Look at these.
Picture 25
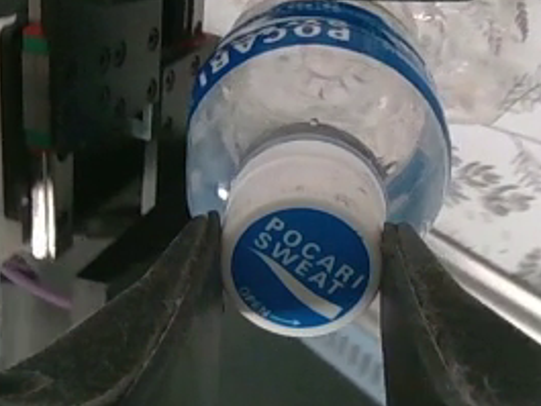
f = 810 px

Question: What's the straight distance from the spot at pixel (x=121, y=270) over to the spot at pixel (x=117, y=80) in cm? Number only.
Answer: 4.8

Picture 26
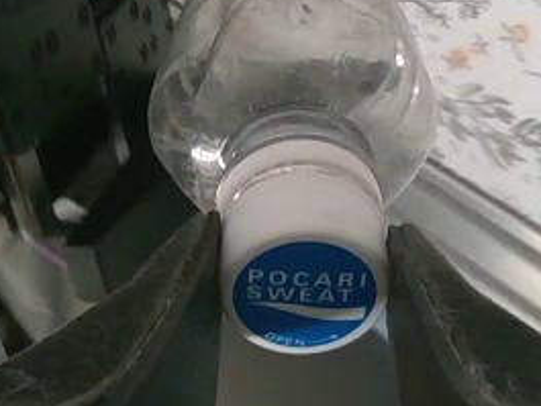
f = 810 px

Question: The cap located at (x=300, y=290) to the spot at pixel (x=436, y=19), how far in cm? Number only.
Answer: 31.7

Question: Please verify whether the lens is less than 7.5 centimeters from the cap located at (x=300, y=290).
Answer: Nope

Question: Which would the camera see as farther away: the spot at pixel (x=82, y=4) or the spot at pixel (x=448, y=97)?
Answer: spot at pixel (x=448, y=97)

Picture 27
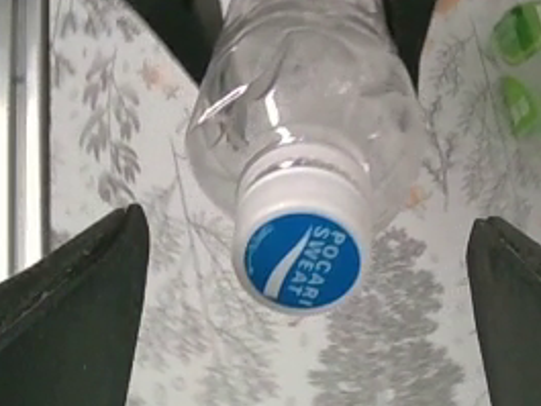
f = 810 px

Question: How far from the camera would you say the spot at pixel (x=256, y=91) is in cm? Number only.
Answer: 20.0

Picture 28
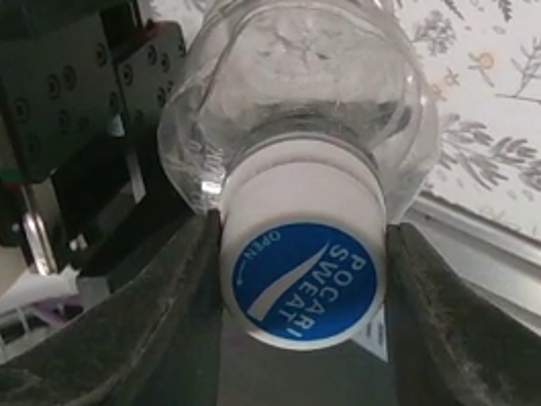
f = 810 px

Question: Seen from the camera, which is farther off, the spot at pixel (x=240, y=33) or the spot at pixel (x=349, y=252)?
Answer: spot at pixel (x=240, y=33)

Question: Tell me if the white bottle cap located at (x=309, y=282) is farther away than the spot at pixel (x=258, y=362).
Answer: Nope

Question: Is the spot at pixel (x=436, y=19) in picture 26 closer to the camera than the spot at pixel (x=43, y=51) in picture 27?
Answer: Yep

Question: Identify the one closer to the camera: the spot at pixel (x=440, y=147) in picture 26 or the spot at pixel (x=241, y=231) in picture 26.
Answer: spot at pixel (x=241, y=231) in picture 26

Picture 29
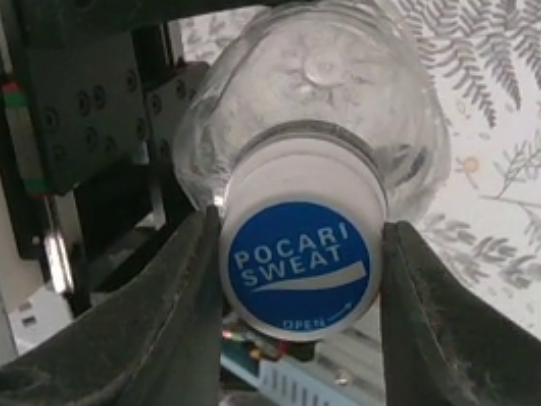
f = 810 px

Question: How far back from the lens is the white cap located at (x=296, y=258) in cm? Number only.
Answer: 13.6

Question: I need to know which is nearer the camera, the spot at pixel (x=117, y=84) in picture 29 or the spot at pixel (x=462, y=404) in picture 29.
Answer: spot at pixel (x=462, y=404) in picture 29

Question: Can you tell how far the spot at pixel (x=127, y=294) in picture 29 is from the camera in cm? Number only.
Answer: 10.5

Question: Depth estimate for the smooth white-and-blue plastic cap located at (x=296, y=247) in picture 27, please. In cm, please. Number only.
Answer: 16.8

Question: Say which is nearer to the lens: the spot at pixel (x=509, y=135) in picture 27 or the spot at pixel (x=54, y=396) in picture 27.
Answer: spot at pixel (x=54, y=396) in picture 27

